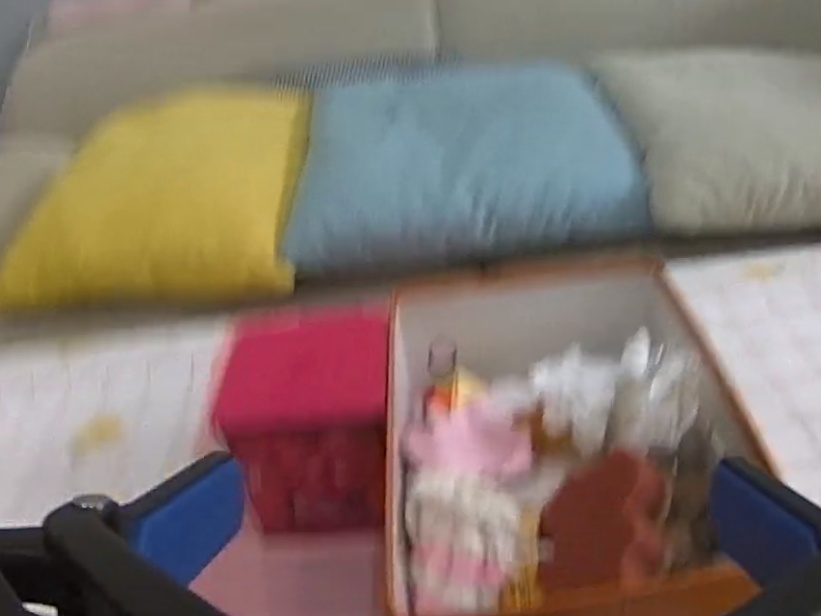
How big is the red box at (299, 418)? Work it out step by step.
Real span: about 16.3 cm
Endpoints: (296, 531), (302, 312)
Span in the image = sqrt((302 - 296)^2 + (531 - 312)^2) = 219 px
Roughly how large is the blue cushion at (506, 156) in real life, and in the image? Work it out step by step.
Real span: about 39.6 cm
Endpoints: (299, 184), (628, 140)
Span in the image = sqrt((628 - 299)^2 + (184 - 140)^2) = 332 px
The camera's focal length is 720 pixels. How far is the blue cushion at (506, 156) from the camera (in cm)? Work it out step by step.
Distance from the camera = focal length * real span / span in the image = 720 * 39.6 / 332 = 85.9 cm
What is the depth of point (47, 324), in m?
0.806
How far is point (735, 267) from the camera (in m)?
0.758
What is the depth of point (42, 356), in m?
0.726
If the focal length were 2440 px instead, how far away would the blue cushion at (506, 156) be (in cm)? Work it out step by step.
Distance from the camera = focal length * real span / span in the image = 2440 * 39.6 / 332 = 291.0 cm
